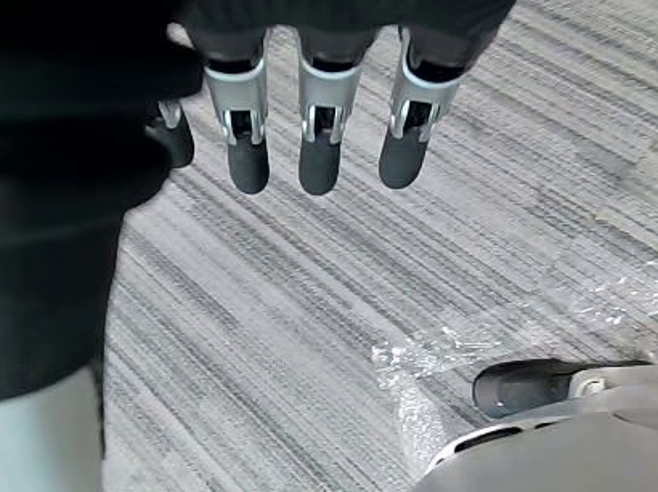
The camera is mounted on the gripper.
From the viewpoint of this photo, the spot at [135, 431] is 664 millimetres away.
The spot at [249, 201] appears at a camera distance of 703 millimetres.
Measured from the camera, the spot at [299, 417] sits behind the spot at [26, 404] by 559 millimetres.
